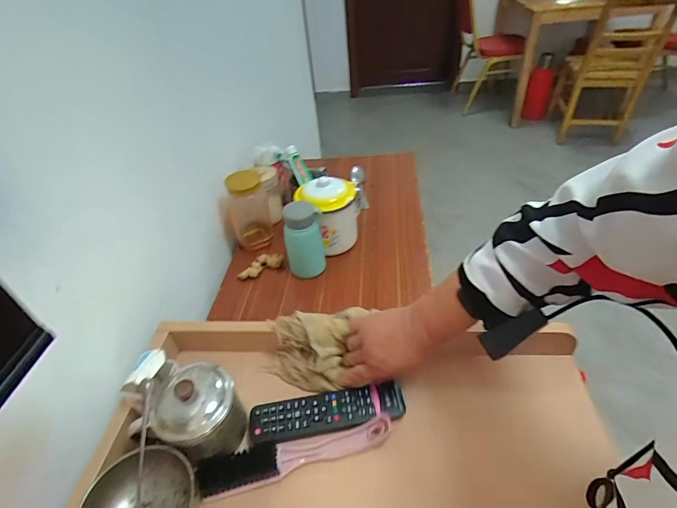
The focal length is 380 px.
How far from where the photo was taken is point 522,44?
2.304 m

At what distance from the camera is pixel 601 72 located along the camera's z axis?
191.7 cm

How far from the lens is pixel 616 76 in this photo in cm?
194.8

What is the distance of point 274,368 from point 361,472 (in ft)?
0.638

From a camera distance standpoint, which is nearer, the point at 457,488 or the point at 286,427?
the point at 457,488

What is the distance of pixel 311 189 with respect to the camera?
75.4 cm

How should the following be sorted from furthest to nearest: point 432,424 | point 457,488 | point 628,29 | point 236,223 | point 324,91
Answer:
point 324,91 > point 628,29 > point 236,223 > point 432,424 > point 457,488

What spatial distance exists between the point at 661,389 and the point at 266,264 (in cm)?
114.3

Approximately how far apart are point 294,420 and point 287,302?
329 mm

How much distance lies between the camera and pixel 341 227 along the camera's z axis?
769 millimetres

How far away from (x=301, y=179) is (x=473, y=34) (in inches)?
78.42

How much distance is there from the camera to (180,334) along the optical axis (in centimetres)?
56.5

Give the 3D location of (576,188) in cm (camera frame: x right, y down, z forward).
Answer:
(20.2, -5.6, 32.4)

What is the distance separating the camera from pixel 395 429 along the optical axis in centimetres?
47.1

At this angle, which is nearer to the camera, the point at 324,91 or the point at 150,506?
the point at 150,506

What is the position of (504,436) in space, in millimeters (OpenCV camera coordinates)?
(195, 215, 451)

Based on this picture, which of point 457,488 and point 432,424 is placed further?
point 432,424

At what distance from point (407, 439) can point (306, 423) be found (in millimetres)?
125

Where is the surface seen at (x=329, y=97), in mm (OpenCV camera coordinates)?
(-64, -1108, 2715)

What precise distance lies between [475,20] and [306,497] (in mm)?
2585

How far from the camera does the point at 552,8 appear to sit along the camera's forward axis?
2087mm

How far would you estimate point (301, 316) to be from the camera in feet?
1.748

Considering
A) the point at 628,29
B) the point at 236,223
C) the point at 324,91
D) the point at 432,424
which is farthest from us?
the point at 324,91
